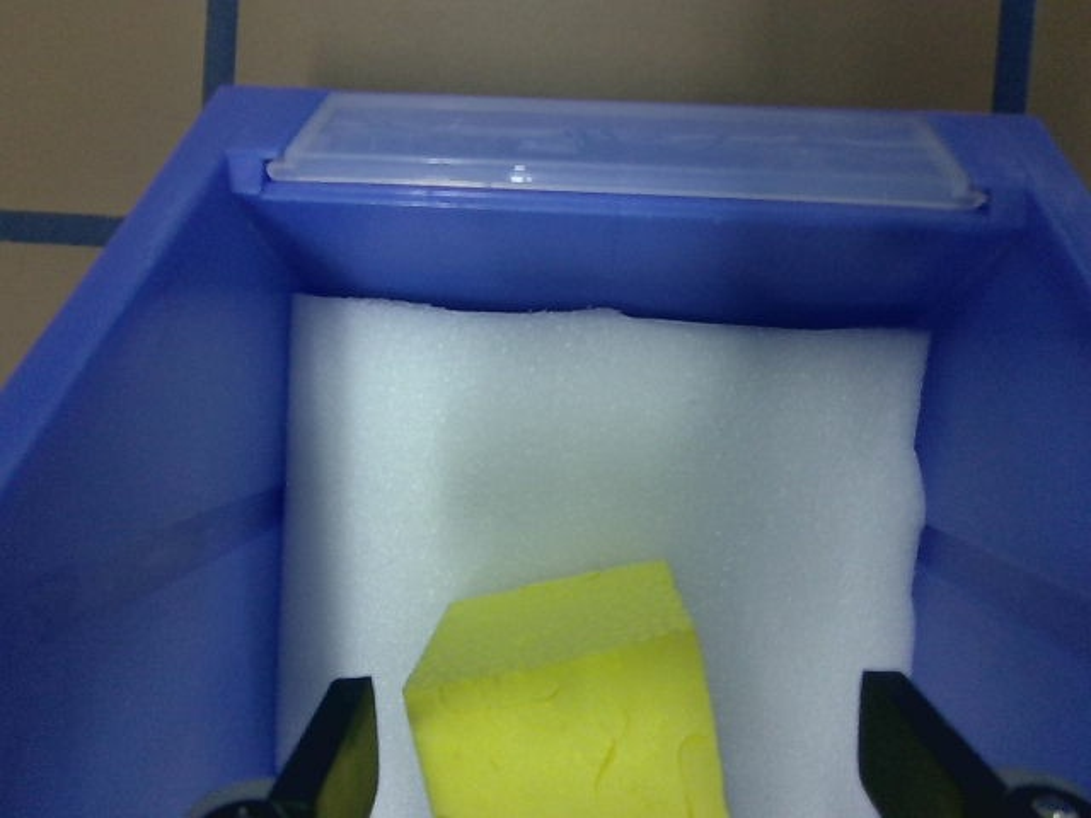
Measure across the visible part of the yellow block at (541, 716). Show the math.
Actual span ≈ 5.9 cm
Opposite edges: (415, 741), (704, 685)
Span in the image = √((704 − 415)² + (741 − 685)²) = 294 px
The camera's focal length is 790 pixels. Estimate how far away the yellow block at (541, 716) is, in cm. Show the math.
Depth = focal length × actual span / span in the image = 790 × 5.9 / 294 = 15.9 cm
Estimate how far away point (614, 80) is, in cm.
23.7
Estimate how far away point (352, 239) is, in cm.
19.8
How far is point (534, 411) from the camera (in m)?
0.22
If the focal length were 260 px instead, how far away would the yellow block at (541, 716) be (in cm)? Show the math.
Depth = focal length × actual span / span in the image = 260 × 5.9 / 294 = 5.2 cm
